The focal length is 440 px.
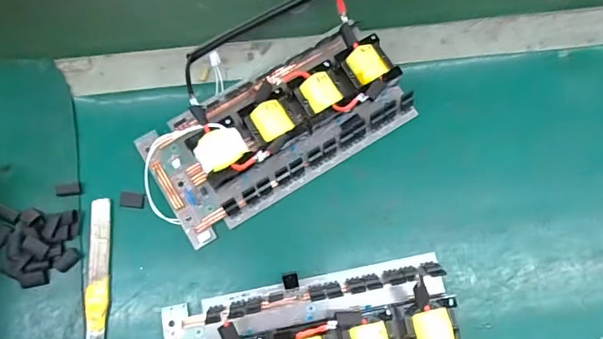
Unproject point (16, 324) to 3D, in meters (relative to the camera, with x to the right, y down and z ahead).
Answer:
(-0.291, 0.158, 0.452)

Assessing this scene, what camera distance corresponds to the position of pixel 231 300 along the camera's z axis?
1.493ft

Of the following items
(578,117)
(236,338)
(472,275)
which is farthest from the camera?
(578,117)

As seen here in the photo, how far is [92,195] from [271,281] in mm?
216

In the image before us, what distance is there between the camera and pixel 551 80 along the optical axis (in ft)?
1.730

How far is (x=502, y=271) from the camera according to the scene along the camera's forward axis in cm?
47.2

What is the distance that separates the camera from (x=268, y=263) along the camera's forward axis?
1.573 feet

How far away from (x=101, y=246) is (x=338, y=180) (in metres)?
0.262

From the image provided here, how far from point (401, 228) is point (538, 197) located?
0.537 feet

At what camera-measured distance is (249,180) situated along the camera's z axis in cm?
48.5

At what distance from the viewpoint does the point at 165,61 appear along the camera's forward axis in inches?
20.64

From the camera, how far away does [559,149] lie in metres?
0.512

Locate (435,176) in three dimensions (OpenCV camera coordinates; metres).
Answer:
(0.149, 0.007, 0.496)

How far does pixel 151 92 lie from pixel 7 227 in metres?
0.208

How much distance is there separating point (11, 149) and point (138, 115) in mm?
149

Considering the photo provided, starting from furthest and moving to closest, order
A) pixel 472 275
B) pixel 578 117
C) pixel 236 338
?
pixel 578 117 → pixel 472 275 → pixel 236 338

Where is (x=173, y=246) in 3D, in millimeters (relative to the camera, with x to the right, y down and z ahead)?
(-136, 81, 469)

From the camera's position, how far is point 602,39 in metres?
0.535

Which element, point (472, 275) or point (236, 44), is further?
point (236, 44)

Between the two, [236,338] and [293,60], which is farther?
[293,60]

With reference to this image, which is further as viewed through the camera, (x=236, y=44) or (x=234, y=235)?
(x=236, y=44)

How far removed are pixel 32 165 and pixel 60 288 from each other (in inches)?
5.64

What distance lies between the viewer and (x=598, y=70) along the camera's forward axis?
0.531 meters
